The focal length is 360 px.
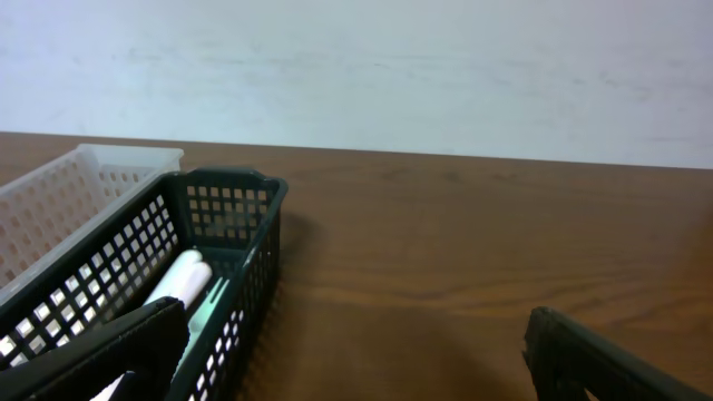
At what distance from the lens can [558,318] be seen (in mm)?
82

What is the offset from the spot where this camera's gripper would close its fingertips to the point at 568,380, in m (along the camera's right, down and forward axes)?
(0.048, 0.005, -0.016)

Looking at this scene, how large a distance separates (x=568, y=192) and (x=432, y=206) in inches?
8.10

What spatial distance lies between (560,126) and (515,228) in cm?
22.8

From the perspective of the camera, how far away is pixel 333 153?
1.997 feet

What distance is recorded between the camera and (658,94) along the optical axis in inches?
20.17

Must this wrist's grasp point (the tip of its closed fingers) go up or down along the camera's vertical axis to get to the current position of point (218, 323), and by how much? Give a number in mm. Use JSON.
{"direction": "down", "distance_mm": 38}

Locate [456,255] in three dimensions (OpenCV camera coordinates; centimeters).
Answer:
(11.0, 6.0, 38.5)

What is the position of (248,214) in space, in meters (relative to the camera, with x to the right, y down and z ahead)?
(-0.105, 0.016, 0.365)

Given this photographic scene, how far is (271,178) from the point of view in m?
0.34

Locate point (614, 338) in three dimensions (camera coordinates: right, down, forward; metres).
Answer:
(0.217, 0.115, 0.297)

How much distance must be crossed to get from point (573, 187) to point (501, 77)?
0.19m

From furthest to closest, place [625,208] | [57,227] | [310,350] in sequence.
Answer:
[625,208], [57,227], [310,350]

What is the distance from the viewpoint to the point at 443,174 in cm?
55.0

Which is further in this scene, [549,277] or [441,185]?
[441,185]

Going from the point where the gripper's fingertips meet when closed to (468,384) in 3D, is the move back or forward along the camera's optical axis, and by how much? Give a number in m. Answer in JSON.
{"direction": "forward", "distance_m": 0.166}

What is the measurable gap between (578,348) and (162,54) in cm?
63.4

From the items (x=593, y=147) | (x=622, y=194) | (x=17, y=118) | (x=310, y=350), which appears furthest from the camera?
(x=17, y=118)

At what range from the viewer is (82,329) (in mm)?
259

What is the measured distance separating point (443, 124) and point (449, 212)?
17.3 centimetres

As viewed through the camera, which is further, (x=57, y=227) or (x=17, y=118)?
(x=17, y=118)

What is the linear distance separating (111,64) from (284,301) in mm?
501

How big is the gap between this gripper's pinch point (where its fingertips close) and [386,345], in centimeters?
21.2

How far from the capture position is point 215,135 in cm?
61.2

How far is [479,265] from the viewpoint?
1.219 ft

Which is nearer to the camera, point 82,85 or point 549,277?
point 549,277

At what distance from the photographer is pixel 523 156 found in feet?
1.91
